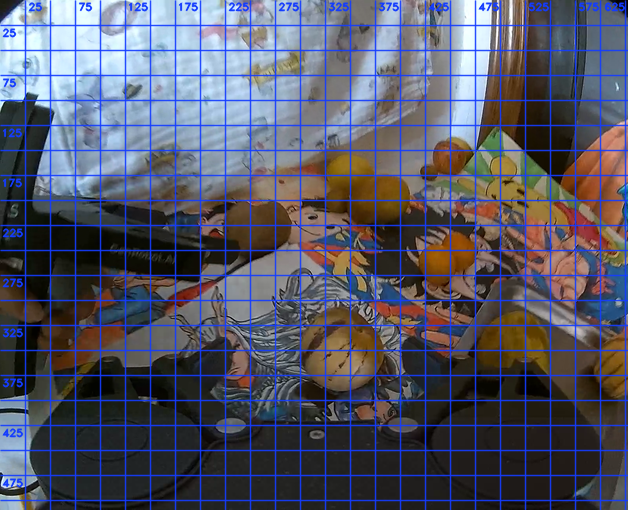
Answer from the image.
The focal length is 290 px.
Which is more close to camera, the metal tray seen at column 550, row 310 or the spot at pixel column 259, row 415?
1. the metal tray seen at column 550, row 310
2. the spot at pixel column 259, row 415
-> 2
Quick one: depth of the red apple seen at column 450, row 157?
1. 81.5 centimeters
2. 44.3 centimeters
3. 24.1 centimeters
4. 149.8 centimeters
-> 2
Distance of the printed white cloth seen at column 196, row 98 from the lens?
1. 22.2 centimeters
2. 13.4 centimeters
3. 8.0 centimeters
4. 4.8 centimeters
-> 1
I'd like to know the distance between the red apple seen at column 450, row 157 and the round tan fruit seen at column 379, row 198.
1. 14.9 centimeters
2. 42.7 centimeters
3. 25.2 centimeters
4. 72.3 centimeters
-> 3
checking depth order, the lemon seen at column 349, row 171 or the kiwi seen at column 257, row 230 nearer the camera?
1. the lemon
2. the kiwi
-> 2
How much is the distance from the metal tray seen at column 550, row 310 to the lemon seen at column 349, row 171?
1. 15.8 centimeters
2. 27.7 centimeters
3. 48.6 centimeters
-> 2
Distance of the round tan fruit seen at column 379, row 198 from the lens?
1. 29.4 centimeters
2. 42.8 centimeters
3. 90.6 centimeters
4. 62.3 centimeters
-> 1
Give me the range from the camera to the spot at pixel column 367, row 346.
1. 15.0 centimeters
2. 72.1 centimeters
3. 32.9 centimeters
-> 1
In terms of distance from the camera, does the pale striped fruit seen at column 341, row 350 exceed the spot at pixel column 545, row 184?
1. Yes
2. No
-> 2
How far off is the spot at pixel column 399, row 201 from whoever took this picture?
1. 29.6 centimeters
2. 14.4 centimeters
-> 1
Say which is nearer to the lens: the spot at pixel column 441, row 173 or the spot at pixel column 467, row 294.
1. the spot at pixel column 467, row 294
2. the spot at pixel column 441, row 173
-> 1
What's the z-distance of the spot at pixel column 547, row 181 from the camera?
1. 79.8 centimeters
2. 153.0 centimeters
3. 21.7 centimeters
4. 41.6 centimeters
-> 4
